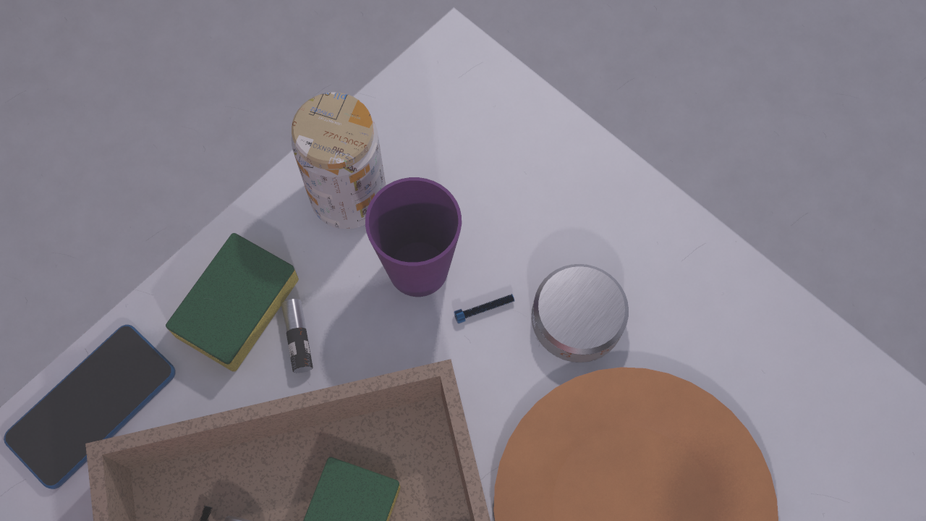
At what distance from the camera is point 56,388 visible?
863 mm

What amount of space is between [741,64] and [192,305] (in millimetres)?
1189

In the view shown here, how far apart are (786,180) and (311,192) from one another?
1.027m

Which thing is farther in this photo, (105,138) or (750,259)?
(105,138)

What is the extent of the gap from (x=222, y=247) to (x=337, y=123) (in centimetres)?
17.0

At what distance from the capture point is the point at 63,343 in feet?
5.018

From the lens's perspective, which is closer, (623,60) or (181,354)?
(181,354)

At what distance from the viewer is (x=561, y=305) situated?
2.840 ft

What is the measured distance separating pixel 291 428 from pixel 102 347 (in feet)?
0.625

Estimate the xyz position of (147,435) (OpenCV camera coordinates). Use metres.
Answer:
(-0.253, 0.140, 0.782)

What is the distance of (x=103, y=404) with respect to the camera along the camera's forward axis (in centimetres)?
85.8

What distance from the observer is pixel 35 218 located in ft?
5.268

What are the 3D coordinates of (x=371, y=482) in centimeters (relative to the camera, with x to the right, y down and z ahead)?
(-7.7, 18.6, 81.6)

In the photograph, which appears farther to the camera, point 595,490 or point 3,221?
point 3,221

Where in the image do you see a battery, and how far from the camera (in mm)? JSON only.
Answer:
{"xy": [296, 336], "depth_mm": 871}

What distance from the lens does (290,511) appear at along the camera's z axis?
831 mm

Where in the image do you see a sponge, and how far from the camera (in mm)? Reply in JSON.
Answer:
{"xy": [233, 302], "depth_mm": 868}

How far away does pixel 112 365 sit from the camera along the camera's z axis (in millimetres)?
871

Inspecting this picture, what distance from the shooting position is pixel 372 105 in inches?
38.50
